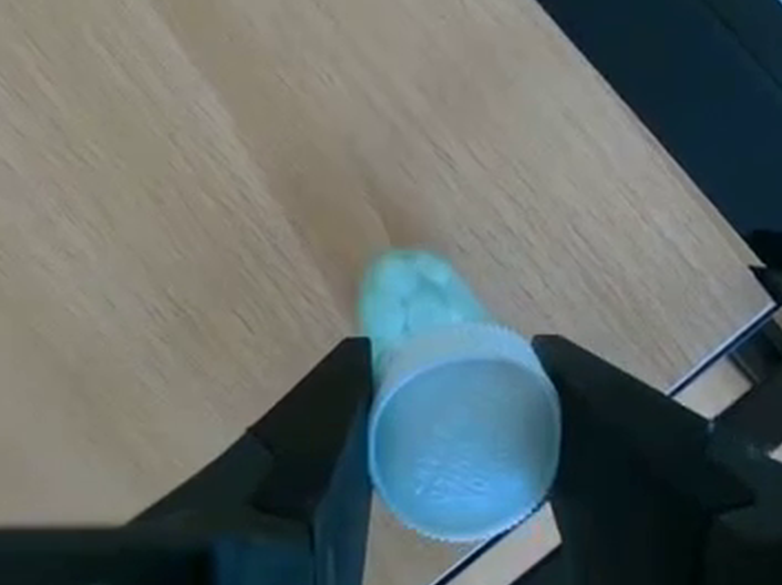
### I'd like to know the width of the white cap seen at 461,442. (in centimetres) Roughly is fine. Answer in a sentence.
The breadth of the white cap seen at 461,442 is about 2 cm.

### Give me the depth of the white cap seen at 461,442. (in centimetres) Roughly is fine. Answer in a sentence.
Seen from the camera, the white cap seen at 461,442 lies at a depth of 8 cm.

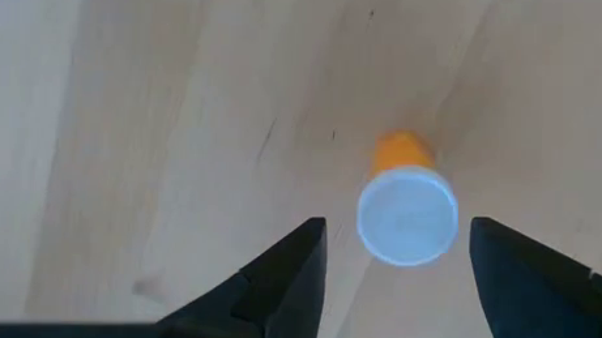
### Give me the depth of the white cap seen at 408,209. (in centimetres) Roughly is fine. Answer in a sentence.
Seen from the camera, the white cap seen at 408,209 lies at a depth of 10 cm.

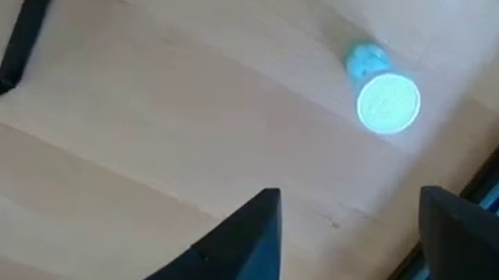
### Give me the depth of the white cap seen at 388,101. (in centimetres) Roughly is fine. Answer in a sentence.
Seen from the camera, the white cap seen at 388,101 lies at a depth of 18 cm.

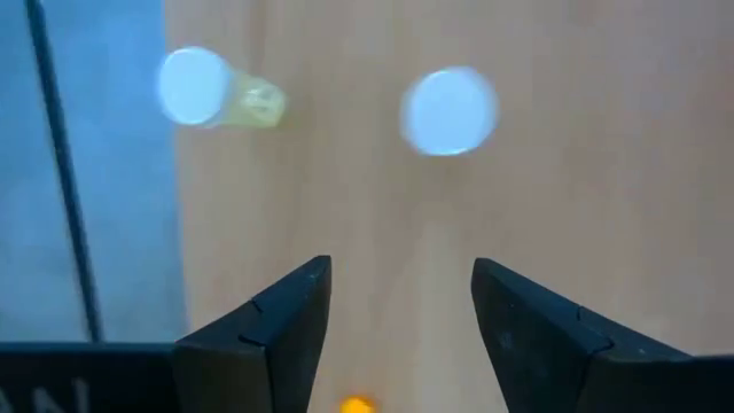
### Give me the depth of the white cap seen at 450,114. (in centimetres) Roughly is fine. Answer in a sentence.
Seen from the camera, the white cap seen at 450,114 lies at a depth of 11 cm.

